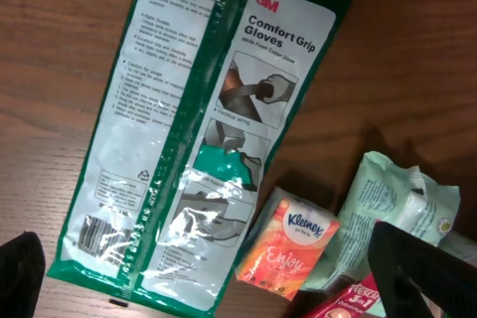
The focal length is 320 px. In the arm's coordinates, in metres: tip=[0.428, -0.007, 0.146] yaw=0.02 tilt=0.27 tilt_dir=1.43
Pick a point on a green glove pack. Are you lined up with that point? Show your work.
Green glove pack: pixel (181, 139)
Going straight down, the gripper lands at: (191, 155)
Offset right in the image ≈ -0.007 m
Offset up in the image ≈ 0.011 m
Image right, in the arm's axes = (cos(yaw), sin(yaw)) = (cos(0.02), sin(0.02)) = (1.000, 0.020)
Image up, in the arm's axes = (-sin(yaw), cos(yaw)) = (-0.020, 1.000)
Move = offset right × image right + offset up × image up = -0.007 × (1.000, 0.020) + 0.011 × (-0.020, 1.000) = (-0.007, 0.011) m
New position = tip + move = (0.428, -0.007) + (-0.007, 0.011) = (0.421, 0.004) m
Distance to move = √((-0.007)² + 0.011²) = 0.013 m
Lined up (within 0.02 m)? 0.013 < 0.02, so yes
